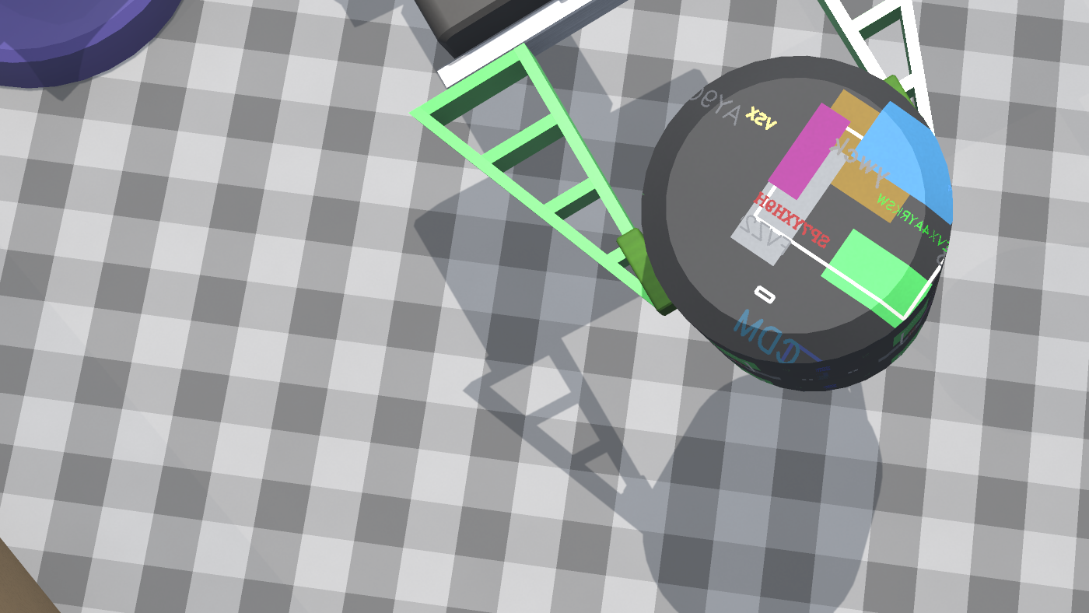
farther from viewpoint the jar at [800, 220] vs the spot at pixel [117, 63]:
the spot at pixel [117, 63]
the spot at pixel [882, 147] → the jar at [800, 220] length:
0.023 metres
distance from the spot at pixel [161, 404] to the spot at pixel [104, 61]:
0.147 metres
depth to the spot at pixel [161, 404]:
0.873 metres
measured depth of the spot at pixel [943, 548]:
0.854 metres
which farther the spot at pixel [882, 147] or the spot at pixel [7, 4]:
the spot at pixel [7, 4]
